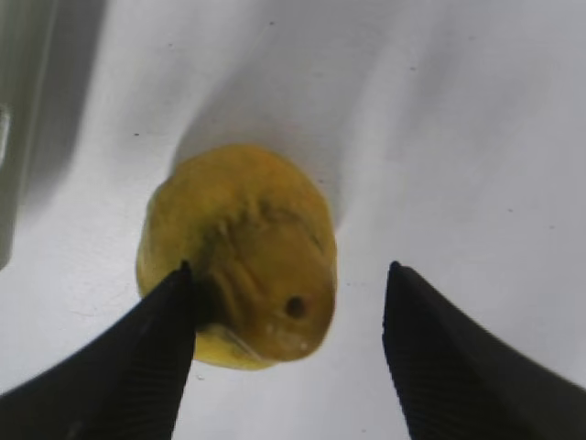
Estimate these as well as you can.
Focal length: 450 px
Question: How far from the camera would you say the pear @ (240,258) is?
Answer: approx. 11.3 cm

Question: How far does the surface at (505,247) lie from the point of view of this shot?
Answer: approx. 19.7 cm

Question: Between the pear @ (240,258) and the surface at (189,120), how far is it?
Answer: approx. 7.3 cm

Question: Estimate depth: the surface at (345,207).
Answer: approx. 18.3 cm

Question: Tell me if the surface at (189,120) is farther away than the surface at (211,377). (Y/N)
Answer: N

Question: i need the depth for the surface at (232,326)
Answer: approx. 10.8 cm

